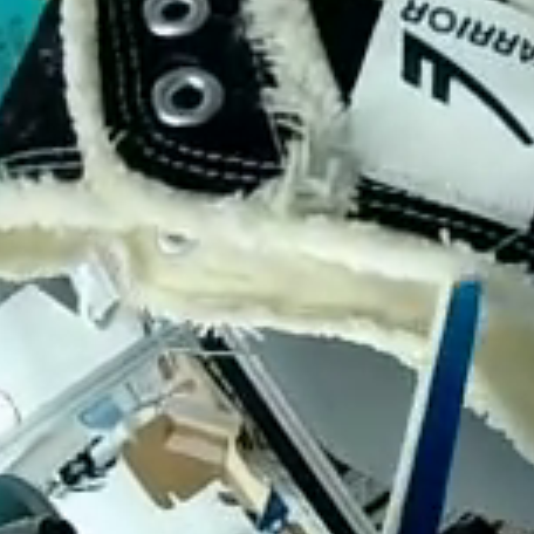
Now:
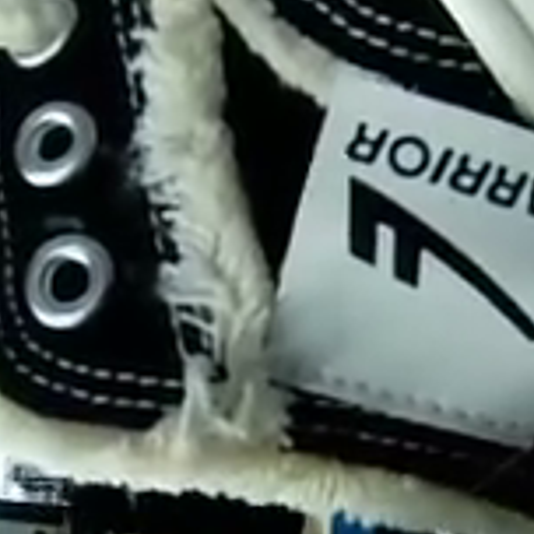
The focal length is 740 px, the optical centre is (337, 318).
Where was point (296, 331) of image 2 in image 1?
[362, 134]
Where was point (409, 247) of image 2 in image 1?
[442, 76]
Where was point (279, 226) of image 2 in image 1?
[349, 68]
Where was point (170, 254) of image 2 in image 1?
[269, 82]
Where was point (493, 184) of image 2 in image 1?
[497, 40]
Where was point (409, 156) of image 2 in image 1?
[442, 20]
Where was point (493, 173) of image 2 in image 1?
[497, 34]
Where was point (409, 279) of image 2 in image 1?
[442, 98]
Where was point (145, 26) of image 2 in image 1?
out of view
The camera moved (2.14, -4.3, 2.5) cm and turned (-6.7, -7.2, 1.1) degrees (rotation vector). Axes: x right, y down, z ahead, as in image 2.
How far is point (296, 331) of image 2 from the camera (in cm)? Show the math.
Same point in image 1: (362, 134)
Lens distortion: small
With the camera's turn undone = (362, 134) rotated by (6.7, 7.2, -1.1) degrees = (454, 35)
Shift in y = 35 − 331 = -296 px
Pixels from centre = 35 − 318 = -283 px
Depth = (focal length × move down − pixels from centre × move ahead) / shift = (740 × (-4.3) − (-283) × 2.5) / (-296) = (-3182 − (-707.5)) / (-296) = -2474.5 / (-296) = 8.4 cm
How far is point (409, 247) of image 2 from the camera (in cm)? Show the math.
Same point in image 1: (442, 76)
Lens distortion: too large to triangulate
Depth ≈ 7.8 cm
